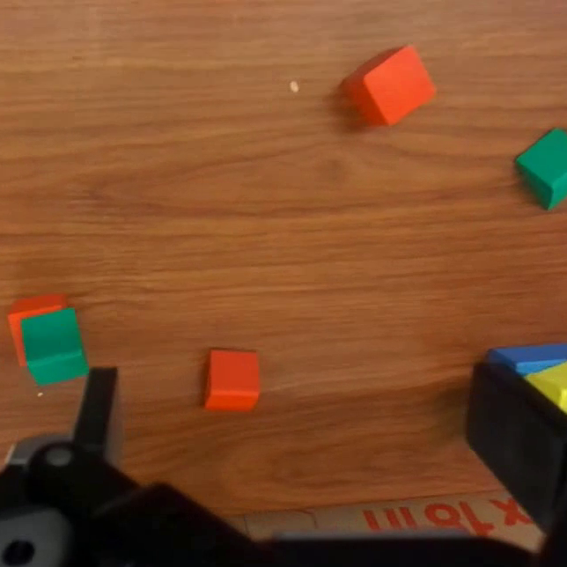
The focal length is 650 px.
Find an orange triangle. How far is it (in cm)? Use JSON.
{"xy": [231, 380], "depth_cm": 38.4}
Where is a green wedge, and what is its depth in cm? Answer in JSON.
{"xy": [54, 347], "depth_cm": 33.9}
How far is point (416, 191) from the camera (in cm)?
37.6
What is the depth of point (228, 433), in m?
0.41
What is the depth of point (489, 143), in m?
0.37
